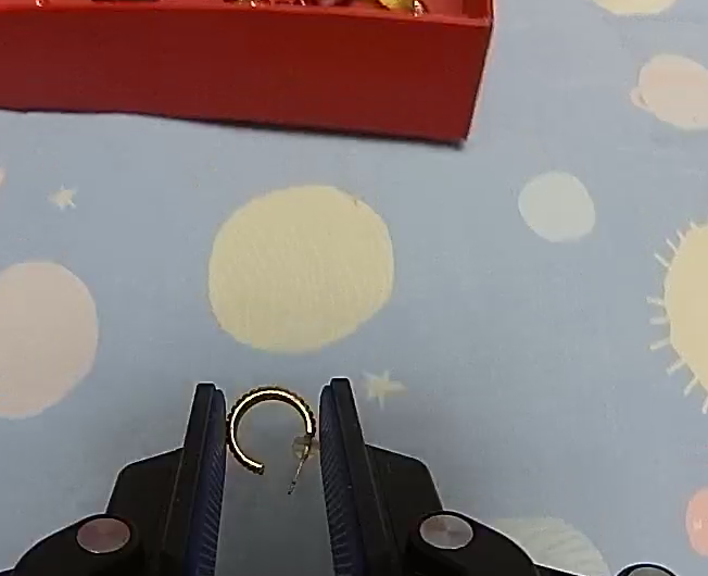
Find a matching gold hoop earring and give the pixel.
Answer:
(267, 432)

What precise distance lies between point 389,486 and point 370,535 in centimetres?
1.2

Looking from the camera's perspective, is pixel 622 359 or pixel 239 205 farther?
pixel 239 205

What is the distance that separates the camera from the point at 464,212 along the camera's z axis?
0.648 ft

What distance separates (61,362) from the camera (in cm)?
17.4

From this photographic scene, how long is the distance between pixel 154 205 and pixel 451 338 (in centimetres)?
9.6

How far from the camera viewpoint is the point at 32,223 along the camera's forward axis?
0.637 ft

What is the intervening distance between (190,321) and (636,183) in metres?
0.14

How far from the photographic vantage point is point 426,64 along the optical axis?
17.5cm

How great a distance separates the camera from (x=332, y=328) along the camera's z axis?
18.2cm

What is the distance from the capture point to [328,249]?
0.632ft

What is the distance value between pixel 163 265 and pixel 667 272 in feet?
0.49

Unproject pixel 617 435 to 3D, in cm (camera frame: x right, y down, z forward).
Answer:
(7.0, 3.9, 16.7)

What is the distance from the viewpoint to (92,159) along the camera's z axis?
20.4cm

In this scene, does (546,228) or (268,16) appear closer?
(268,16)

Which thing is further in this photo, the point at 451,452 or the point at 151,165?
the point at 151,165

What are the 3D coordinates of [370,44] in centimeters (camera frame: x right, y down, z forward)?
(0.5, -6.4, 16.9)

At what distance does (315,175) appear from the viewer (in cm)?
20.3
